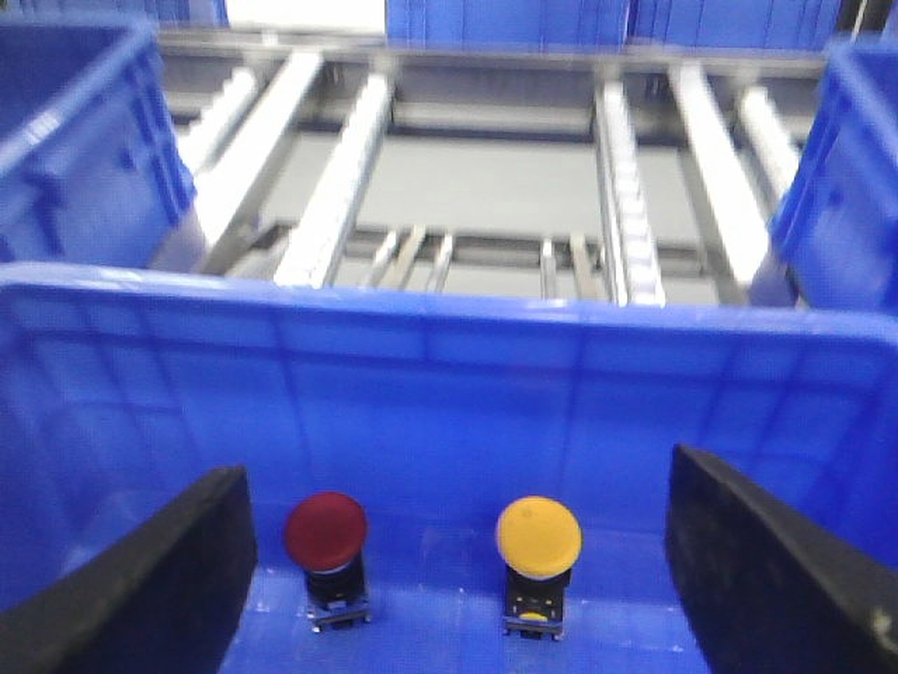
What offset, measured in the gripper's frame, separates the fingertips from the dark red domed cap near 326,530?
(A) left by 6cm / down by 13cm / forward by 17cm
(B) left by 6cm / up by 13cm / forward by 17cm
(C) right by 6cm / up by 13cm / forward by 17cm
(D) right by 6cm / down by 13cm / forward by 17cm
(A)
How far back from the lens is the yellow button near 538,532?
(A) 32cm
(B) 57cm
(A)
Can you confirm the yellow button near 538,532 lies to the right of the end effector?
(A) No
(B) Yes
(B)
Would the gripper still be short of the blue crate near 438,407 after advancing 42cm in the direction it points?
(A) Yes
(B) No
(B)
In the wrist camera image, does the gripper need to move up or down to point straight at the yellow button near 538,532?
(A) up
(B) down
(B)
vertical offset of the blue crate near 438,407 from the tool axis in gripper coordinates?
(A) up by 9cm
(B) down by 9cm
(B)
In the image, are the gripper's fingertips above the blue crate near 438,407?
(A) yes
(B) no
(B)
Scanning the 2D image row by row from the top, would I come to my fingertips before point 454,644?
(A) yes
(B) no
(A)
